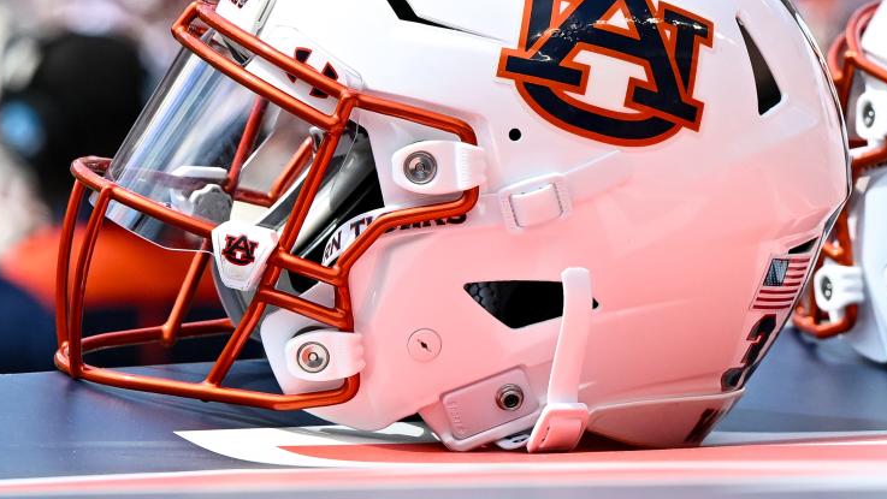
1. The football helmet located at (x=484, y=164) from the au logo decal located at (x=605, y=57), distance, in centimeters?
~6.8 cm
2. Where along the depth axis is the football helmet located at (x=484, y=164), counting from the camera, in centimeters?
~89.0 cm
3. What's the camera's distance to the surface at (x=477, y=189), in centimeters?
~88.9 cm
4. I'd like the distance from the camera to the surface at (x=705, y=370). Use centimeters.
~93.5 cm
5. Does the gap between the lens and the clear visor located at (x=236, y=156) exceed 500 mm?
Yes
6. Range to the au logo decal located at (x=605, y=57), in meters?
~0.898 m
